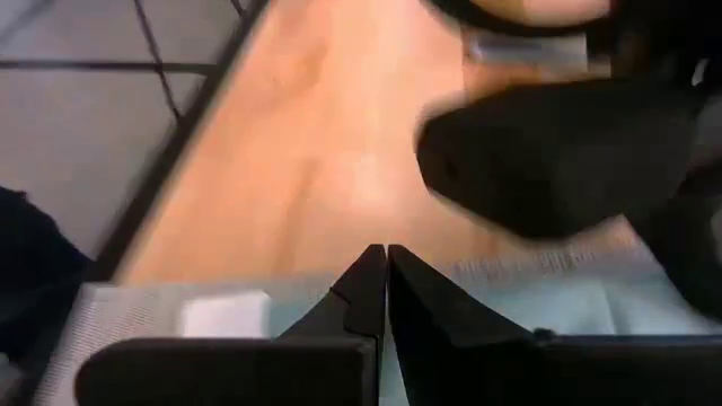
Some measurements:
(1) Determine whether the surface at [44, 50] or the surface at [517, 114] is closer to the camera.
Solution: The surface at [517, 114]
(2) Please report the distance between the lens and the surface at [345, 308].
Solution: 2.6 inches
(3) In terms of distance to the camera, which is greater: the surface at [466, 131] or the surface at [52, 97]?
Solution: The surface at [52, 97]
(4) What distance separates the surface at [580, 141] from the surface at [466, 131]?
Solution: 0.9 inches
